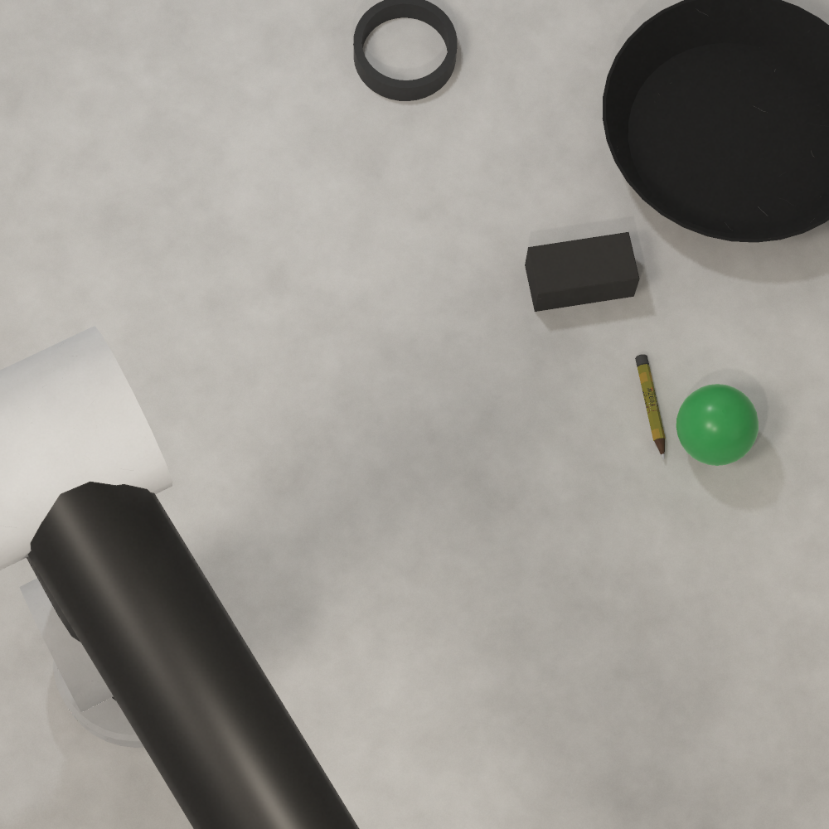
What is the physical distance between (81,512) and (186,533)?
1.832 ft

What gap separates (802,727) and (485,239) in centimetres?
48.8

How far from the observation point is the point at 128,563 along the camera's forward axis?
45.09 inches

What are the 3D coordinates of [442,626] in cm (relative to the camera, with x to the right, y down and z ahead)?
(2.2, 17.0, 168.2)

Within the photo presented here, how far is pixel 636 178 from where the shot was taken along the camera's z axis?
1797 mm

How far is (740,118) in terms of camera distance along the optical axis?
1.84m

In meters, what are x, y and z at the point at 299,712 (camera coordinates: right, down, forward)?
(-0.091, 0.236, 1.656)

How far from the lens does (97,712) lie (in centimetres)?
161.6

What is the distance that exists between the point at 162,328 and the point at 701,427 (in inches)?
18.03

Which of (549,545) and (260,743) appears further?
(549,545)

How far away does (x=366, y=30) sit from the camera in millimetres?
1847

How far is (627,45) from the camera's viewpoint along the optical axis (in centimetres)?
181.3

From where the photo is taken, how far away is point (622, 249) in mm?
1754

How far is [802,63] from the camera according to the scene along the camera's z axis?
6.078ft

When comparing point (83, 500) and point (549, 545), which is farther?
point (549, 545)

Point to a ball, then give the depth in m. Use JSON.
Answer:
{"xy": [717, 424], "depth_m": 1.677}

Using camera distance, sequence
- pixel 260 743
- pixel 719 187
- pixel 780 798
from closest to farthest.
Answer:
pixel 260 743, pixel 780 798, pixel 719 187

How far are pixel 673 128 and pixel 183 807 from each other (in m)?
0.89
